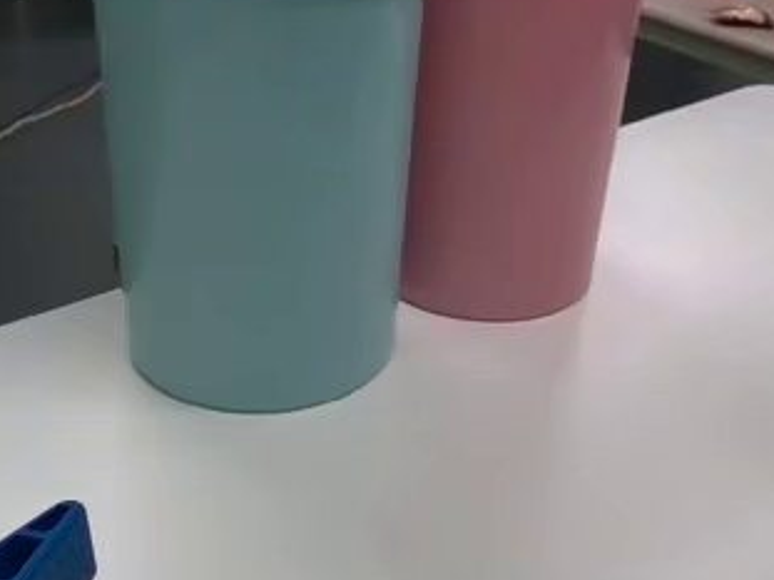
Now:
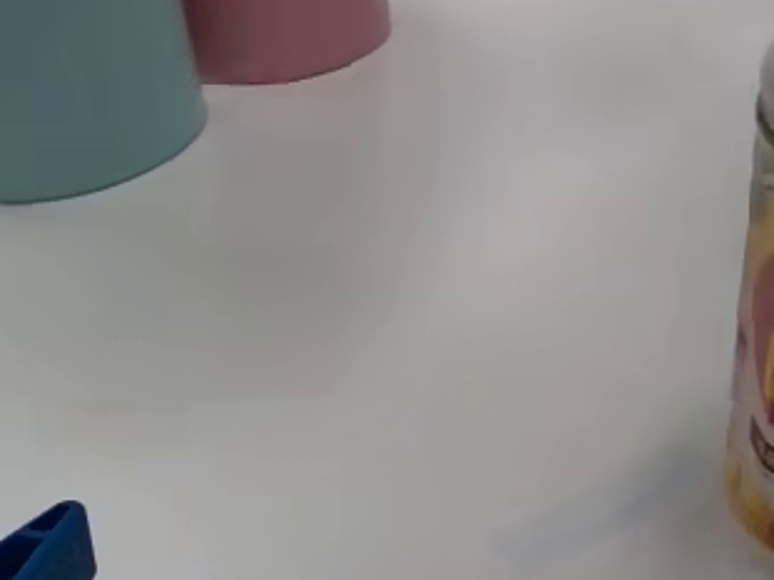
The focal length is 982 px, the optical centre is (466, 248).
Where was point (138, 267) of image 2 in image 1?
[308, 527]
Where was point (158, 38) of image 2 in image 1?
[376, 273]
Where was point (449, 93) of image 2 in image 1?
[646, 381]
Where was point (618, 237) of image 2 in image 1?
out of view
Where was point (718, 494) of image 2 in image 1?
out of view
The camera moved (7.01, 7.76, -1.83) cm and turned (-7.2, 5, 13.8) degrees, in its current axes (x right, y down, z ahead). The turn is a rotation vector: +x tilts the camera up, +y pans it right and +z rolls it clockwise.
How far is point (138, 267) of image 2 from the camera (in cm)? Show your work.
Match in image 1: (308, 527)
Lens distortion: small
Corrected for the turn = (308, 527) rotated by (7.2, -5, -13.8) degrees = (281, 441)
Shift in y = 441 - 267 = 174 px
Pixels from centre = 441 - 248 = 193 px
Depth = (focal length × move down - pixels from centre × move ahead) / shift = (982 × 7.76 - 193 × (-1.83)) / 174 = (7620.32 - (-353.19)) / 174 = 7973.51 / 174 = 45.8 cm
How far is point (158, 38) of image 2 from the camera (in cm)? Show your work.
Match in image 1: (376, 273)
Lens distortion: small
Corrected for the turn = (376, 273) rotated by (7.2, -5, -13.8) degrees = (283, 181)
Shift in y = 181 - 38 = 143 px
Pixels from centre = 181 - 248 = -67 px
Depth = (focal length × move down - pixels from centre × move ahead) / shift = (982 × 7.76 - (-67) × (-1.83)) / 143 = (7620.32 - 122.61) / 143 = 7497.71 / 143 = 52.4 cm
